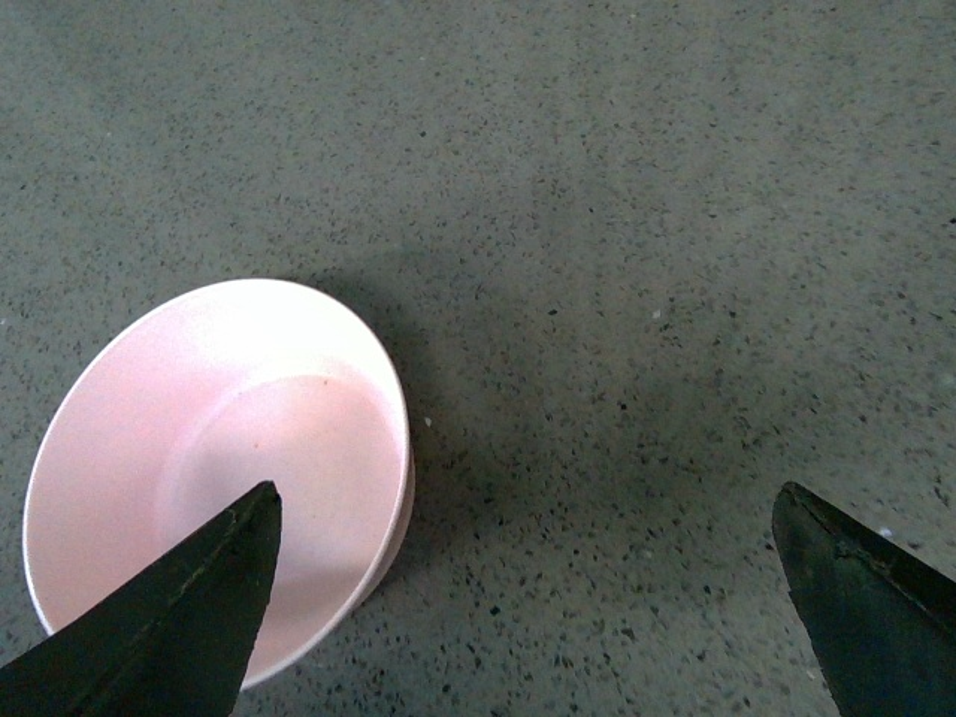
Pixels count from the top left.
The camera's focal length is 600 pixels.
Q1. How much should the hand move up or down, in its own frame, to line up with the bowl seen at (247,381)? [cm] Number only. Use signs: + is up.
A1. -4.6

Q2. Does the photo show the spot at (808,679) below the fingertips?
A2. yes

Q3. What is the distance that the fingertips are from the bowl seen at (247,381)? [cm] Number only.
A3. 15.3

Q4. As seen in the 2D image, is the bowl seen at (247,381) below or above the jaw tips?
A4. above

